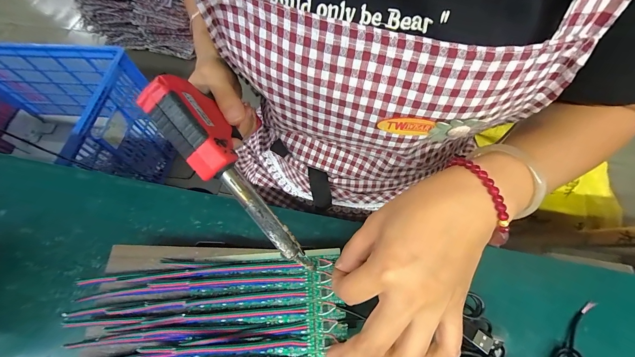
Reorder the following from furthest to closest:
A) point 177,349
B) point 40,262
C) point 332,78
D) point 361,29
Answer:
point 40,262 → point 177,349 → point 332,78 → point 361,29

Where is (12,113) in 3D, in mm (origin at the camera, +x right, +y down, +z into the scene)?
(-1202, -256, 1095)

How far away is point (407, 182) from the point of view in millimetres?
339

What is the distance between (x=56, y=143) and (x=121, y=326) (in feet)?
4.87

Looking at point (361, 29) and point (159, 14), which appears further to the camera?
point (159, 14)

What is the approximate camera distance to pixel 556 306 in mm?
247

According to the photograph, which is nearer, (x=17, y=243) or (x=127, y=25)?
(x=17, y=243)

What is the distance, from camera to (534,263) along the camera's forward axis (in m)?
0.26

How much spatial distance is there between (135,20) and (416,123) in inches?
61.50

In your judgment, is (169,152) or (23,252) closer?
(23,252)

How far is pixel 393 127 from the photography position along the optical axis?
212 mm

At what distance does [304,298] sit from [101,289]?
6.99 inches

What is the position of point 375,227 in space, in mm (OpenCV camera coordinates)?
(42, 35, 199)

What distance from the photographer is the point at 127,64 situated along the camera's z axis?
84.3 centimetres

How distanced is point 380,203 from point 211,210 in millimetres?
205

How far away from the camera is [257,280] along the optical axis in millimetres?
239

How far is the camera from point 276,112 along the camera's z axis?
250mm

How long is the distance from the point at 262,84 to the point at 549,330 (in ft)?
1.06

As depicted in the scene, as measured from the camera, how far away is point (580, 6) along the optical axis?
146mm

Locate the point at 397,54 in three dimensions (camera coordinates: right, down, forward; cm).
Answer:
(5.0, -7.8, 17.6)

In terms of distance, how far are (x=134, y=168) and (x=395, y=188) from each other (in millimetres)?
971

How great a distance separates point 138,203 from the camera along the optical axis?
311 millimetres

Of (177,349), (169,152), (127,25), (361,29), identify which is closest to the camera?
(361,29)
